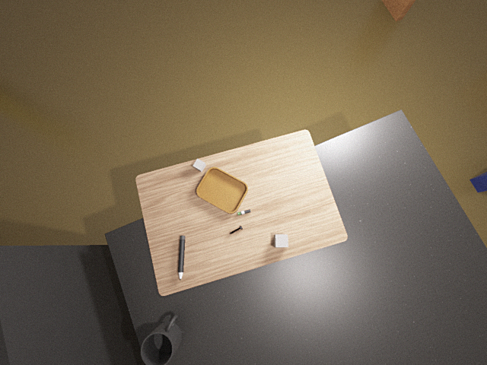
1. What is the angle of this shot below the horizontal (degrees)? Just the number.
77
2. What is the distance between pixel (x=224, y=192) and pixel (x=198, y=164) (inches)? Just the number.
5.0
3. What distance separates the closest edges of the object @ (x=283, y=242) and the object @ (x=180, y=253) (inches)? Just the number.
11.2
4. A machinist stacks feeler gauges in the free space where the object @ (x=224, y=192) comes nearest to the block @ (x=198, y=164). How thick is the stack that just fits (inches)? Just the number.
0.8
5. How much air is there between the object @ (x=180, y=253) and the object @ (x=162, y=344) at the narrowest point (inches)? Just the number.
3.8
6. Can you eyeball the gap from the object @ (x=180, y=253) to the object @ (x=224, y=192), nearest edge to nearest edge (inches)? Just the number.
5.0
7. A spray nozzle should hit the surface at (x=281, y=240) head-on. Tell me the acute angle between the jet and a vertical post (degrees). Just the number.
0
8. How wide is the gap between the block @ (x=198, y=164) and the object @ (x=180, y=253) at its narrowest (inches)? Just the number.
8.5
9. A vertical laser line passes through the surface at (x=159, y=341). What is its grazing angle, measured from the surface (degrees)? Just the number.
89
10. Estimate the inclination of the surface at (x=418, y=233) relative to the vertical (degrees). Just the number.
90
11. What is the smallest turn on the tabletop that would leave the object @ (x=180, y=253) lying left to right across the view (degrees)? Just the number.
90
